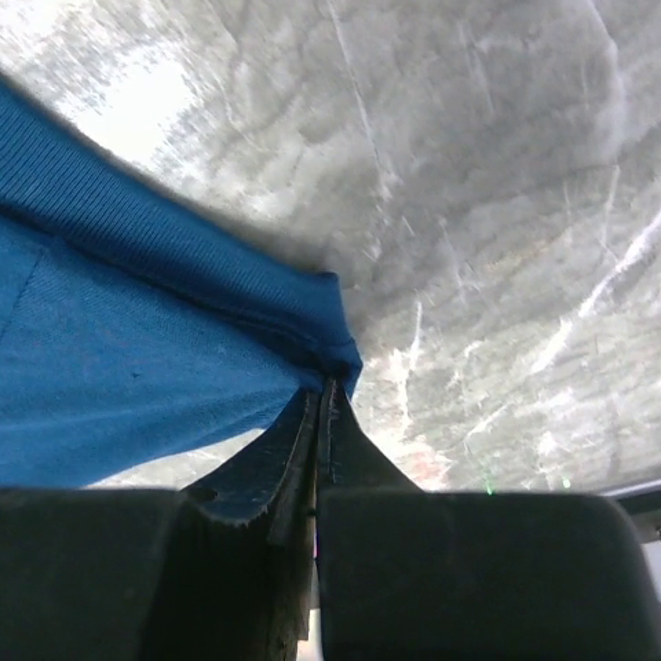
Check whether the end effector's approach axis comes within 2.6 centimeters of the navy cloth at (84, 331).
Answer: no
